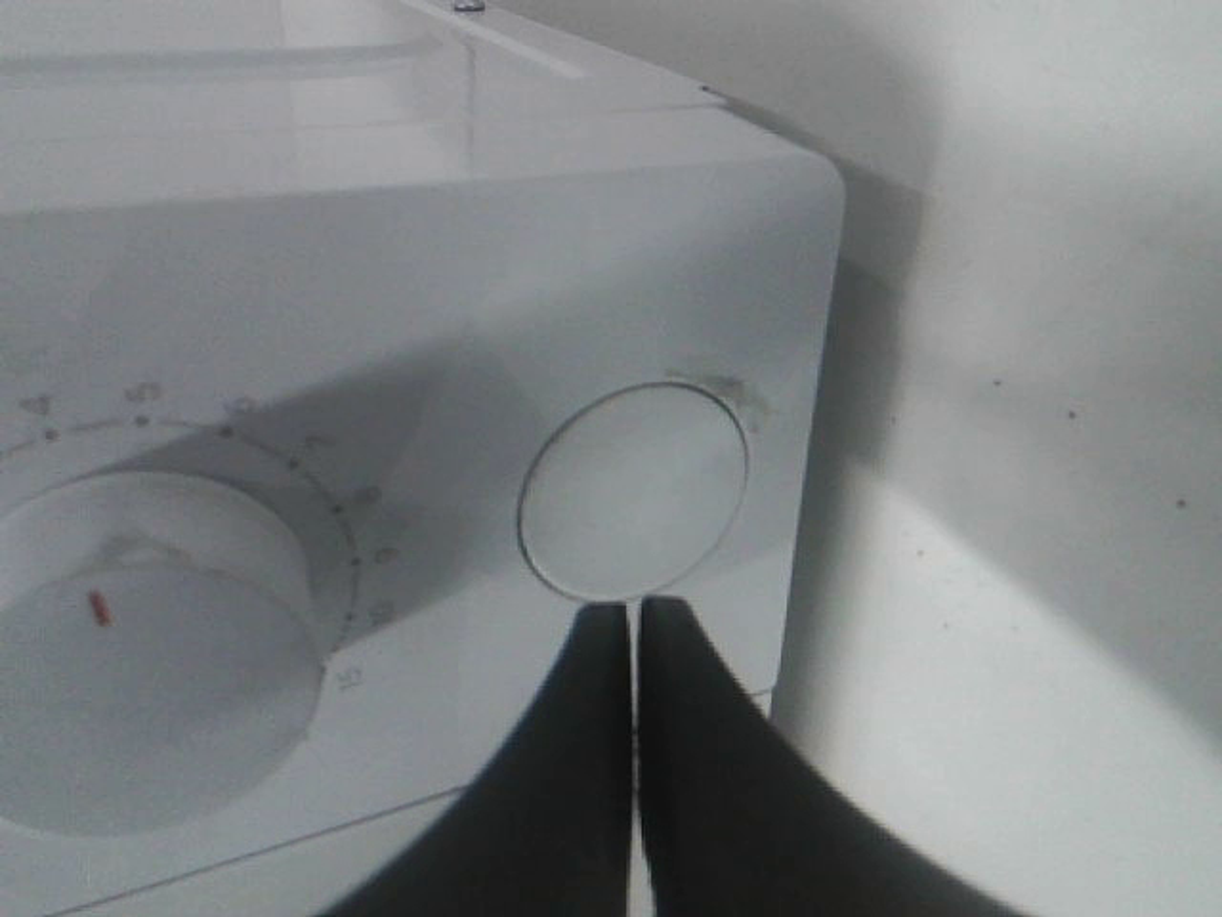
Does a 1.6 centimeters opening suffice to grasp the flat round button across its width?
1) No
2) Yes

1)

Please report the distance between the lens and the flat round button.
1) 13.0 centimeters
2) 25.7 centimeters
3) 18.2 centimeters
4) 36.2 centimeters

1)

I'd like the distance from the camera to the dial.
1) 9.6 centimeters
2) 5.5 centimeters

1)

Estimate how far the flat round button located at column 632, row 476 lies from the dial located at column 134, row 648 in the physical scene.
1) 6.2 centimeters
2) 11.5 centimeters

1)

